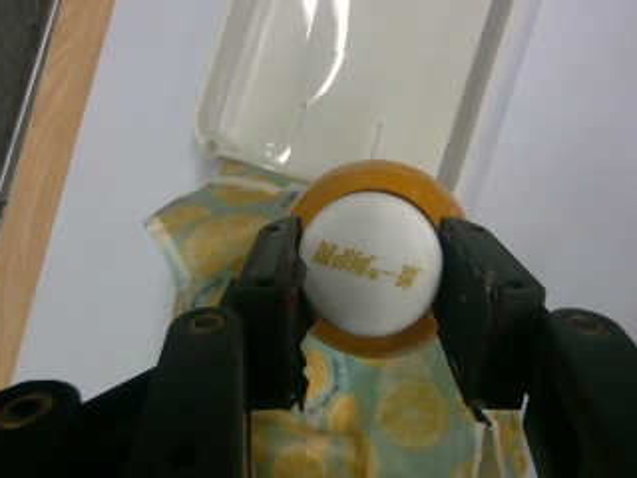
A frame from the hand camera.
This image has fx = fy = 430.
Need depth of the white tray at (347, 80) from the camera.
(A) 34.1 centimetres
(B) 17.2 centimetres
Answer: A
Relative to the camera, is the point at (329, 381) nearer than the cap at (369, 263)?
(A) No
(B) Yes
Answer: A
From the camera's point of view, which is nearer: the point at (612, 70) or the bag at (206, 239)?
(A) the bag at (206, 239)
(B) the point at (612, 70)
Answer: A
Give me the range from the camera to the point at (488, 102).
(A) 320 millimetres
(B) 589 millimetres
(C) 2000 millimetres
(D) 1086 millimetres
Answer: A
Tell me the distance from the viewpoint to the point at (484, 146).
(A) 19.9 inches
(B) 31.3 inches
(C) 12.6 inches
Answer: C
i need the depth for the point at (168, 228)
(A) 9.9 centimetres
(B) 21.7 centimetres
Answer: B
